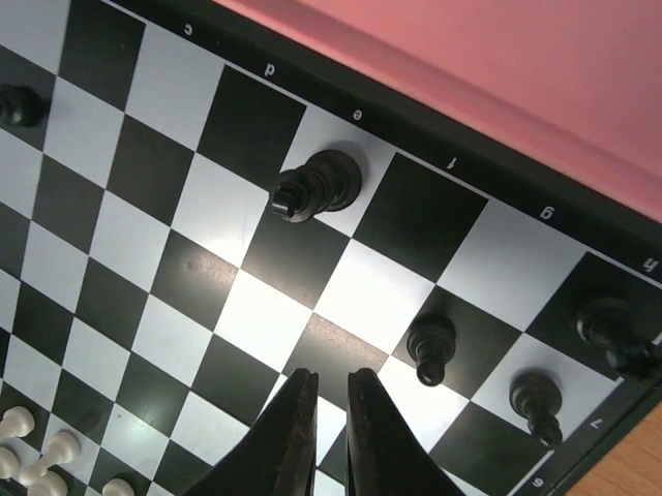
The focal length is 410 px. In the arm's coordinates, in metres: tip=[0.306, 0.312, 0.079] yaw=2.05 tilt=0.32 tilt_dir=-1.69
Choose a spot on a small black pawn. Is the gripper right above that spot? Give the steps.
Small black pawn: pixel (536, 400)
Going straight down, the gripper lands at: (375, 309)
Gap right in the image ≈ 0.053 m
Gap up in the image ≈ -0.021 m
Image right, in the arm's axes = (cos(yaw), sin(yaw)) = (cos(2.05), sin(2.05)) = (-0.461, 0.887)
Image up, in the arm's axes = (-sin(yaw), cos(yaw)) = (-0.887, -0.461)
Move = gap right * image right + gap up * image up = 0.053 * (-0.461, 0.887) + (-0.021) * (-0.887, -0.461) = (-0.006, 0.057) m
New position = tip + move = (0.306, 0.312) + (-0.006, 0.057) = (0.300, 0.369) m
Length of the move = sqrt((-0.006)^2 + 0.057^2) = 0.057 m
Lined up (within 0.02 m)? 0.057 >= 0.02, so no
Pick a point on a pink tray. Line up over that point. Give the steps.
Pink tray: pixel (557, 80)
Going straight down, the gripper lands at: (375, 309)
Gap right in the image ≈ 0.050 m
Gap up in the image ≈ 0.074 m
Image right, in the arm's axes = (cos(yaw), sin(yaw)) = (cos(2.05), sin(2.05)) = (-0.461, 0.887)
Image up, in the arm's axes = (-sin(yaw), cos(yaw)) = (-0.887, -0.461)
Move = gap right * image right + gap up * image up = 0.050 * (-0.461, 0.887) + 0.074 * (-0.887, -0.461) = (-0.089, 0.010) m
New position = tip + move = (0.306, 0.312) + (-0.089, 0.010) = (0.217, 0.322) m
Length of the move = sqrt((-0.089)^2 + 0.010^2) = 0.090 m
Lined up before moving (within 0.02 m)? 0.090 >= 0.02, so no
